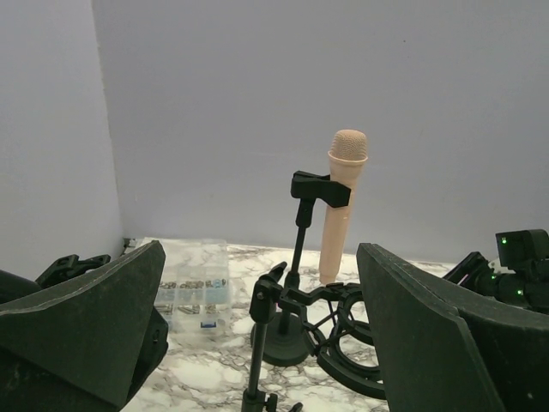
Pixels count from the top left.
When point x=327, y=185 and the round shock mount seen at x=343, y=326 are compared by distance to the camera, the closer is the round shock mount seen at x=343, y=326.
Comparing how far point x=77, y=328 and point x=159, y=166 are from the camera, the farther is point x=159, y=166.
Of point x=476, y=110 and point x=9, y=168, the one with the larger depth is point x=476, y=110.
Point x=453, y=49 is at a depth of 25.1 inches.
